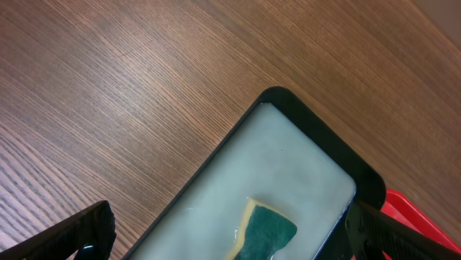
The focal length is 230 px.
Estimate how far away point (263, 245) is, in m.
0.239
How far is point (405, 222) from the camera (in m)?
0.307
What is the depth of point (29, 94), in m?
0.242
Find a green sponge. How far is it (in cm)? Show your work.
Location: (268, 230)
Opposite edges: (239, 229), (283, 247)
Size in pixels = sqrt((283 - 239)^2 + (247 - 229)^2) = 48 px
Real size: about 4.9 cm
Distance = focal length * real size / size in pixels = 230 * 4.9 / 48 = 23.5 cm
